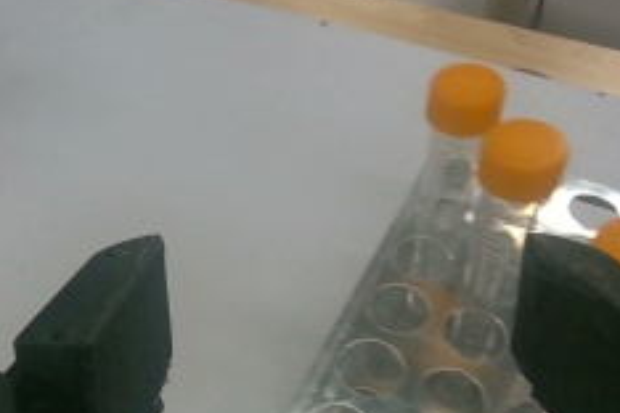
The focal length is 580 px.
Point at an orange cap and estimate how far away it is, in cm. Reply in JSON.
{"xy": [467, 86], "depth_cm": 15.5}
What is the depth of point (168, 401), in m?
0.235
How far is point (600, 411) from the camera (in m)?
0.083
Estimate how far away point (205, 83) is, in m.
0.376
